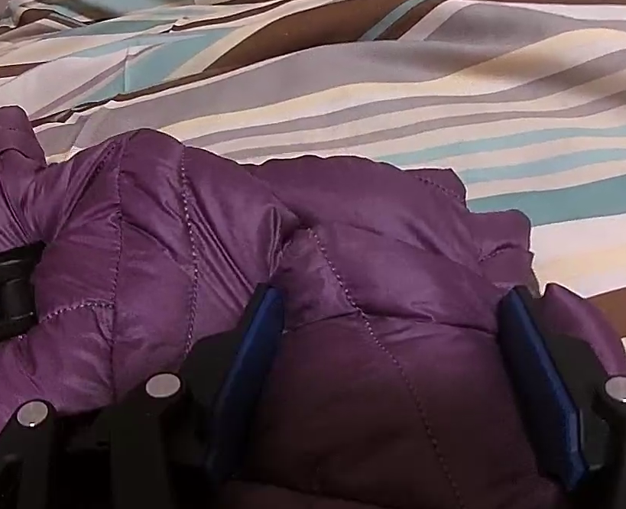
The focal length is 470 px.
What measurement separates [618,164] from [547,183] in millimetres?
35

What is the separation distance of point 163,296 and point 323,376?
5.0 cm

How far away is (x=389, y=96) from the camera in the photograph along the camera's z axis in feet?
0.734

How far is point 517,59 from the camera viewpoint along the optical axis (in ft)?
0.659

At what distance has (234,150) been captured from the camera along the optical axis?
0.228 m

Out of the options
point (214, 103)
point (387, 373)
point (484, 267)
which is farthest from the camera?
point (214, 103)

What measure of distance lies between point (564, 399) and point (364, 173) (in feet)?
0.288

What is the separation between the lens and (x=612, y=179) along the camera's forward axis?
6.28 inches

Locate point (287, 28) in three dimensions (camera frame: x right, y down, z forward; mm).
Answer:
(-21, -150, 291)

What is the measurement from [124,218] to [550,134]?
0.173 m

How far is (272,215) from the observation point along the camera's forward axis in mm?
131

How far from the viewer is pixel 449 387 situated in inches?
3.72

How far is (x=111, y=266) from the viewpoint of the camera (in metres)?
0.129

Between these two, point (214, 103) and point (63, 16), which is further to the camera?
point (63, 16)

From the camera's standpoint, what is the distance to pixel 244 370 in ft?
0.303

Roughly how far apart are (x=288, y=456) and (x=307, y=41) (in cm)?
26.0

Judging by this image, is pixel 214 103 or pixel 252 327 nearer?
pixel 252 327

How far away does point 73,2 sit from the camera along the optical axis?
2.089ft

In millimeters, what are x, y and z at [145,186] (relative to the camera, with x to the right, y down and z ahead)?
(-52, -19, 137)

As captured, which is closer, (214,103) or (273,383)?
(273,383)

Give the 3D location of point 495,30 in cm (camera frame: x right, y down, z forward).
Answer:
(9.3, -11.5, 21.0)

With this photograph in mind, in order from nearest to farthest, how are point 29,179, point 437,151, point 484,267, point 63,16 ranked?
point 484,267, point 29,179, point 437,151, point 63,16

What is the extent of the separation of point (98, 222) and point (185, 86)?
0.609 ft
